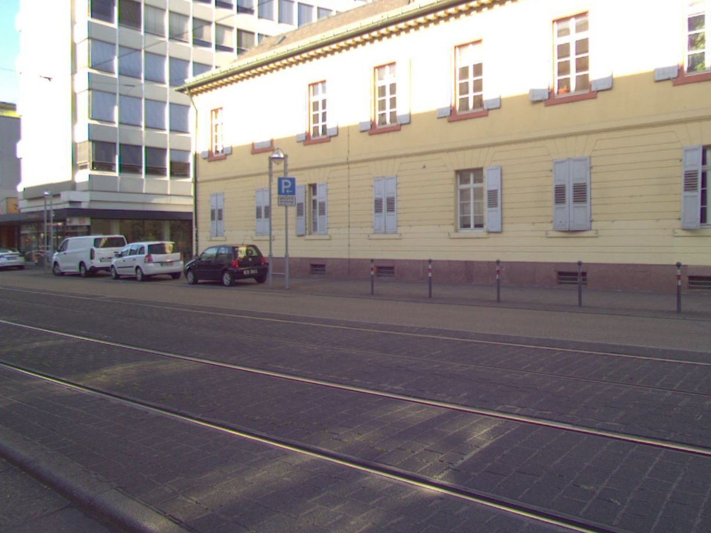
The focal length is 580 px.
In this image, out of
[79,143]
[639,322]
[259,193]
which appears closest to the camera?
[639,322]

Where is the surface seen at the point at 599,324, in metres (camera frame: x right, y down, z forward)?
(4.31, 1.00, 10.05)

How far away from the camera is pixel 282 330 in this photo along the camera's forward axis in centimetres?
976

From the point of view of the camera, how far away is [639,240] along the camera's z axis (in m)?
14.9

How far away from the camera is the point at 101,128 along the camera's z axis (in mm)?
38553

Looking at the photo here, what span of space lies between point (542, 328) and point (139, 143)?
120 ft

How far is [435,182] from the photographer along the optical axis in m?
19.3

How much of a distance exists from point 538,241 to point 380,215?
623 cm

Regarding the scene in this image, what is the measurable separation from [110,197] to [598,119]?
108 feet

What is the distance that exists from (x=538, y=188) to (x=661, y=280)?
422 centimetres

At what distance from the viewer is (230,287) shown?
2059 cm

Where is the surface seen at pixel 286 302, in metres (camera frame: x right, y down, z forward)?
(-1.81, 0.93, 15.62)

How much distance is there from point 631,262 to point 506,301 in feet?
12.6

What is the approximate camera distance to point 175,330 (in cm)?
994

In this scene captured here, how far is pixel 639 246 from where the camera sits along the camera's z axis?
14.9 metres

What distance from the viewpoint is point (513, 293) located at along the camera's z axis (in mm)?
15796

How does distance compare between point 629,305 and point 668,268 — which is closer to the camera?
point 629,305

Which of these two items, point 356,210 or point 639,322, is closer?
point 639,322

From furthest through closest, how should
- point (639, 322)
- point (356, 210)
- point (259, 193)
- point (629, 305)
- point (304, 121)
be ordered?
point (259, 193) > point (304, 121) > point (356, 210) > point (629, 305) > point (639, 322)

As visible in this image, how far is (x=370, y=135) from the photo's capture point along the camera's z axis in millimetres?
21145

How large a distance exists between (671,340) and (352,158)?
1522cm

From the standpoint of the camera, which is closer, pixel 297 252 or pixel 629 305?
pixel 629 305

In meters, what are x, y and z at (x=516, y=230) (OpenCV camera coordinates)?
(4.91, -1.08, 17.38)
